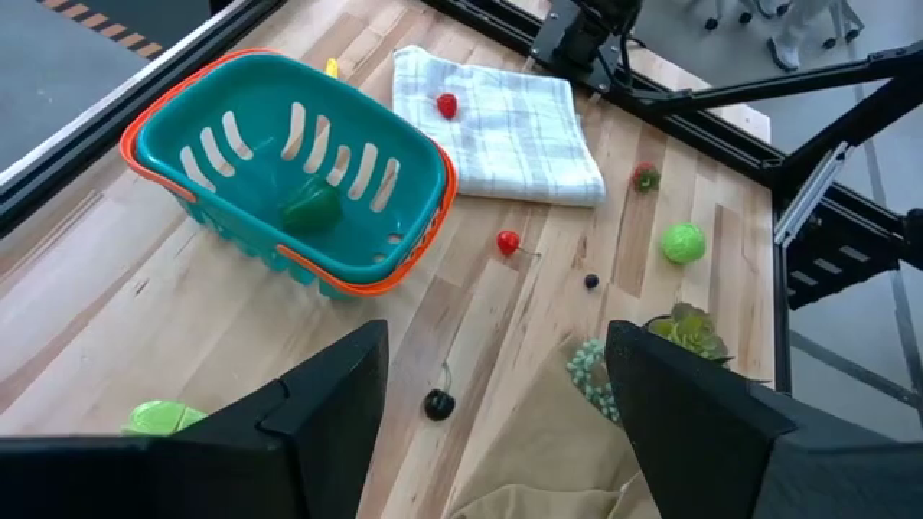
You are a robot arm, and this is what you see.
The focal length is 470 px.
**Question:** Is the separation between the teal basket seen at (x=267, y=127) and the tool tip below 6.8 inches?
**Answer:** No

